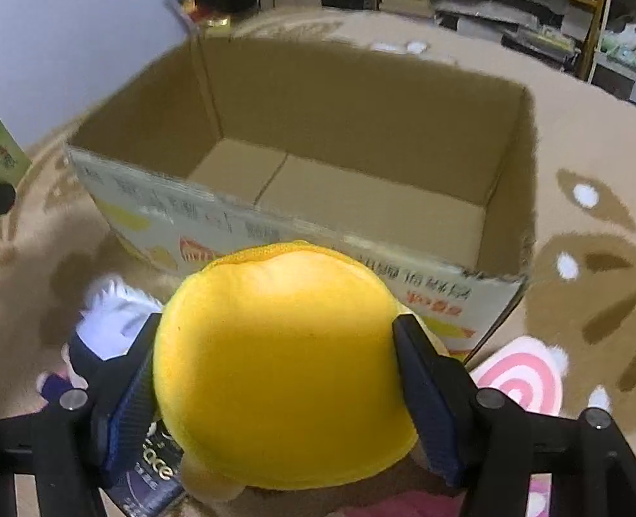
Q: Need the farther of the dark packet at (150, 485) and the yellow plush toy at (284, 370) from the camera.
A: the dark packet
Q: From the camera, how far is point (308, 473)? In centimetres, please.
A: ~8.9 cm
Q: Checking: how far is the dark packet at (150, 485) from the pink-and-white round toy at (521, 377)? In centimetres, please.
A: ~19.1 cm
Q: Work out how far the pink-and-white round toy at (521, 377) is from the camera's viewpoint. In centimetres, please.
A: ~16.8 cm
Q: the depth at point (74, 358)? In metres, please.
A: ~0.168 m
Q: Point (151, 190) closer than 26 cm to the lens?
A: yes
